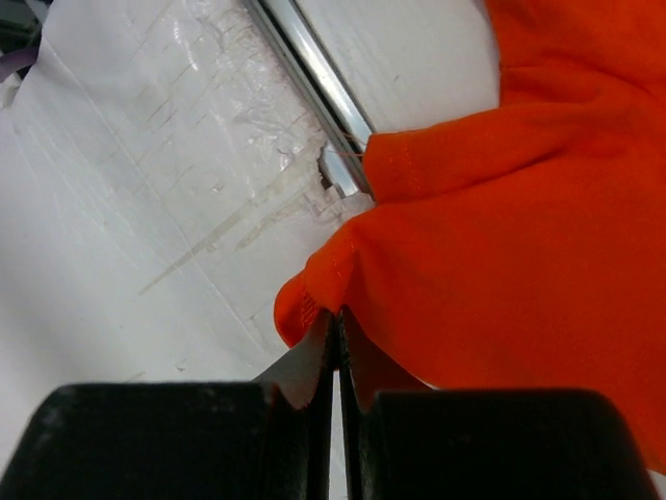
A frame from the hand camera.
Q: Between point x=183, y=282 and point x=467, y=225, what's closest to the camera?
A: Point x=467, y=225
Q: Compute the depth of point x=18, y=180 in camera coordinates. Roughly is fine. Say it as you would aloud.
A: Two hundred twenty-eight millimetres
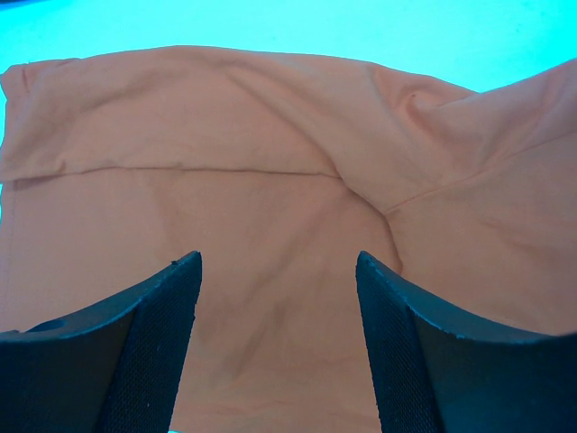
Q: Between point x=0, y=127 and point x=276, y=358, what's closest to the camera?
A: Point x=276, y=358
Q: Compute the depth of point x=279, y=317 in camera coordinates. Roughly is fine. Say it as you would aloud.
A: Two hundred seventy-three millimetres
